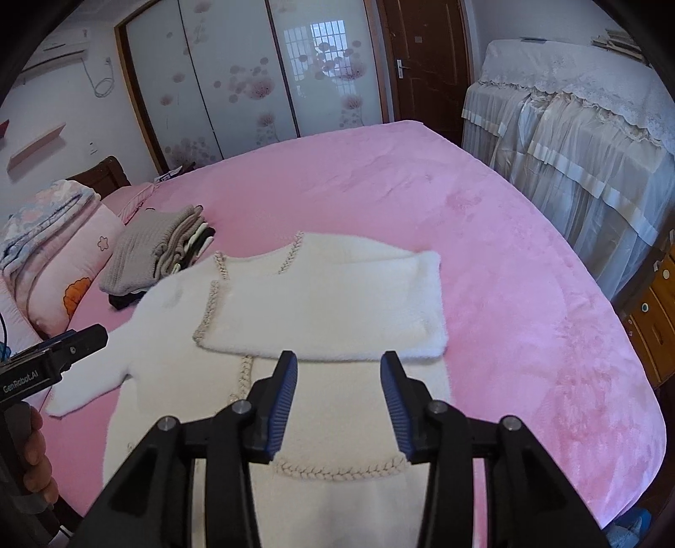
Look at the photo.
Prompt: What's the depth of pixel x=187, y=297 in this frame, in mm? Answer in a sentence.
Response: From where the picture was taken, pixel x=187, y=297 is about 452 mm away.

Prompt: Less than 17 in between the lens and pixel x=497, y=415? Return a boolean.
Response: true

